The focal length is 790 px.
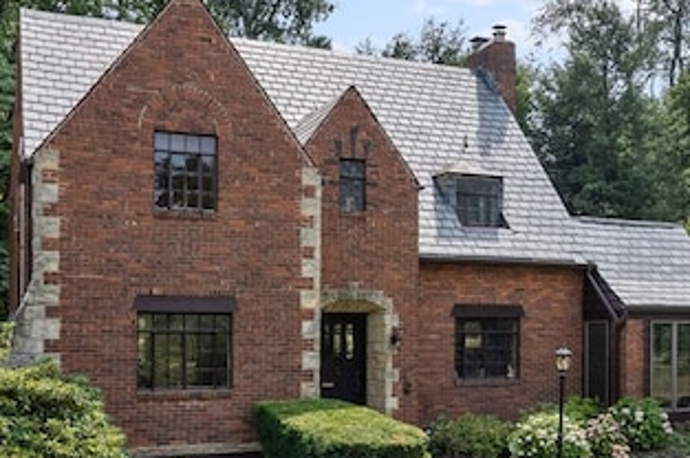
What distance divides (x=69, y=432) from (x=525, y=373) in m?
9.90

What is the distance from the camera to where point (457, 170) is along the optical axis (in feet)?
54.5

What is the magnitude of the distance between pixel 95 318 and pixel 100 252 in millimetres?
1005

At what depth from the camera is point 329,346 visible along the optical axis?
15.0 m

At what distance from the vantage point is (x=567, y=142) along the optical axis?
109ft

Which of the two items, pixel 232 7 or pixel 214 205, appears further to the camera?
pixel 232 7

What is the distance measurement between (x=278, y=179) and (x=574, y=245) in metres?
7.19

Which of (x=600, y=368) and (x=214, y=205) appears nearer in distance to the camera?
(x=214, y=205)

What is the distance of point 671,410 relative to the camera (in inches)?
645

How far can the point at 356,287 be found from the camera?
1441 cm

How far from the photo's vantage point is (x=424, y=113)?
17917 mm

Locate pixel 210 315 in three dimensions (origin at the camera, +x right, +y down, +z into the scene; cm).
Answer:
(-216, 142, 1273)

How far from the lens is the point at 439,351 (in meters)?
15.4

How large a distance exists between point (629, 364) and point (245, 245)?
8509 mm

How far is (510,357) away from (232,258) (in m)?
6.53

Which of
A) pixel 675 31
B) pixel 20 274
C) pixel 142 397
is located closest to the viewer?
pixel 142 397

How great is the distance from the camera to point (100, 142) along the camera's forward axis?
1231cm

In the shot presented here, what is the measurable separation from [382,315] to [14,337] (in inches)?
248

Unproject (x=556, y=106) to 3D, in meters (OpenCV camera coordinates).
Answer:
(8.81, -5.02, 33.33)

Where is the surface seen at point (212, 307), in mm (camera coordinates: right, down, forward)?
(-2107, 1265, 12638)

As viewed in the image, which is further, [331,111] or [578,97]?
[578,97]

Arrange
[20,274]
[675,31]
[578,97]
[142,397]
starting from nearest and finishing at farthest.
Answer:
[142,397]
[20,274]
[578,97]
[675,31]

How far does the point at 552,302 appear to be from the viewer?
54.0 feet
